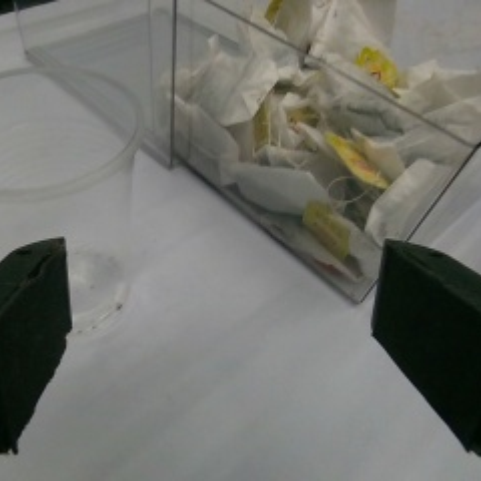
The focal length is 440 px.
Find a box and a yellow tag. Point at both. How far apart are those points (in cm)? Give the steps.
Box: pixel (343, 109), depth ≈ 20.1 cm
Yellow tag: pixel (319, 219), depth ≈ 20.1 cm
Difference across the image ≈ 5.2 cm
Depth difference = 20.1 − 20.1 = 0.0 cm
Straight-line distance = √(difference across the image² + depth difference²) = √(5.2² + 0.0²) = 5.2 cm
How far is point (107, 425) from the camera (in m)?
0.170
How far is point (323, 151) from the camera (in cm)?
19.4
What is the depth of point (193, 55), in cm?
23.6
